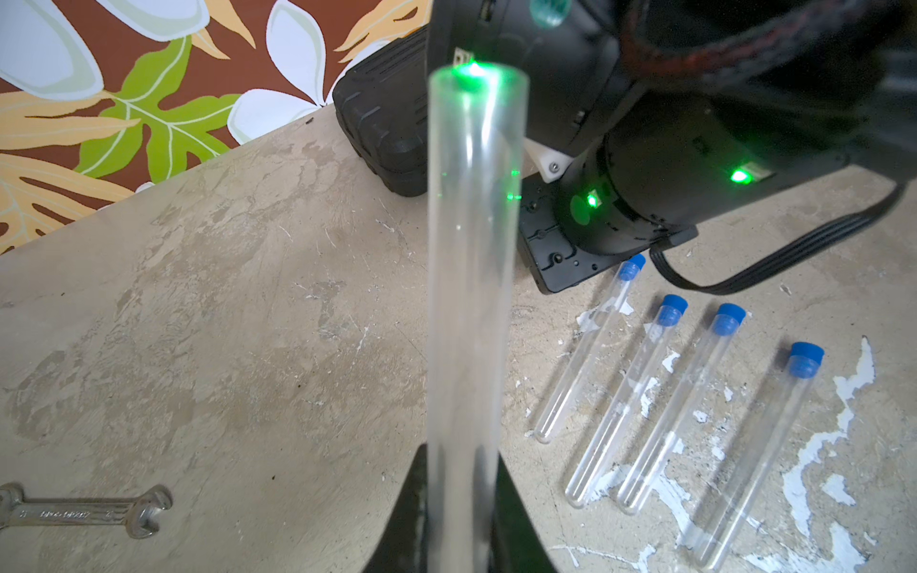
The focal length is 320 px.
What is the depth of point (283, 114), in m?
0.42
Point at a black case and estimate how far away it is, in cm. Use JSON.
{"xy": [380, 92], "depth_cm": 30.6}
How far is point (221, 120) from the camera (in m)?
0.39
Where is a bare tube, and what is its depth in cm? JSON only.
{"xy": [587, 356], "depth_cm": 24.6}
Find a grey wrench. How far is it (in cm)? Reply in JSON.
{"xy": [132, 514], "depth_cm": 22.8}
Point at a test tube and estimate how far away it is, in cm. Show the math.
Location: (635, 488)
Edges: (624, 511), (735, 305)
Size in pixels = sqrt((735 - 624)^2 + (511 - 305)^2) = 234 px
Real size: about 15.9 cm
Distance = focal length * real size / size in pixels = 320 * 15.9 / 234 = 21.7 cm
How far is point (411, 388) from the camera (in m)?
0.25
